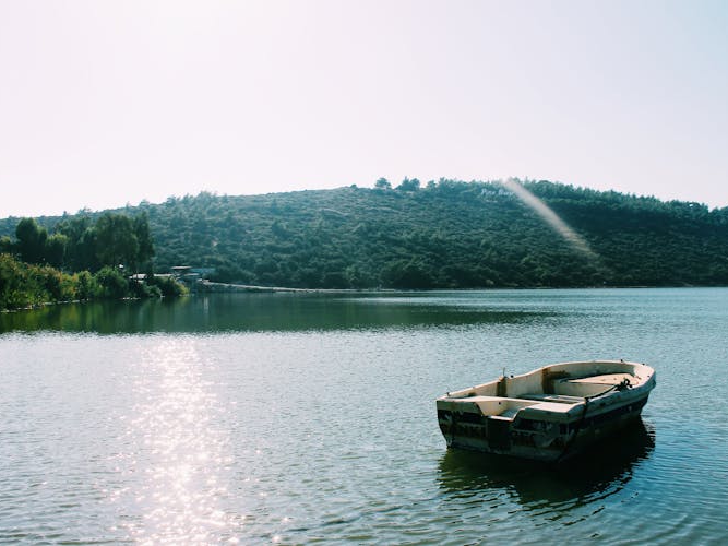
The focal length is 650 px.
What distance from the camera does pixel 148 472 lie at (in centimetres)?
1813

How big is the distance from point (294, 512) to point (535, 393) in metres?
11.9

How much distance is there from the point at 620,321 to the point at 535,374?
4598 centimetres

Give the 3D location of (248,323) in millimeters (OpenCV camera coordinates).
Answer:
(-12202, 5372, 68864)

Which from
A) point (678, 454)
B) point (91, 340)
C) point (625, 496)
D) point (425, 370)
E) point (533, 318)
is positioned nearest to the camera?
point (625, 496)

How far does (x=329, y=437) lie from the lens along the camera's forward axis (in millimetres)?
21801

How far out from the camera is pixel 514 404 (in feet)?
67.7

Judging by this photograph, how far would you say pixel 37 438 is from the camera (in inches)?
858

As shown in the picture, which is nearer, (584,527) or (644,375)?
(584,527)

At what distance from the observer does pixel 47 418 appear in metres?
24.7

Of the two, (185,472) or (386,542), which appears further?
(185,472)

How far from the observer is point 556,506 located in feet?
50.0

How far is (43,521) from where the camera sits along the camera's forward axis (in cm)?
1450

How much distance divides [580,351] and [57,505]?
35.0m

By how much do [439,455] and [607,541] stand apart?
22.1 feet

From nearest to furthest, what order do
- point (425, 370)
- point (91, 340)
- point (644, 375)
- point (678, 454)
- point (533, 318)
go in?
point (678, 454)
point (644, 375)
point (425, 370)
point (91, 340)
point (533, 318)

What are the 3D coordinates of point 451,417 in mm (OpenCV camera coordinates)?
(2571, 4260, 19176)

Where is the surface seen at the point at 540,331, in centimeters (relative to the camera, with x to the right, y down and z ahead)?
(1517, 502, 5587)

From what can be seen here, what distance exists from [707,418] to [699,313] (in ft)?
187

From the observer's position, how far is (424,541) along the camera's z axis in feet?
43.5

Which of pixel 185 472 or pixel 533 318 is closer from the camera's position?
pixel 185 472

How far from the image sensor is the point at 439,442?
2079cm

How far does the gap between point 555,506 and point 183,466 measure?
404 inches
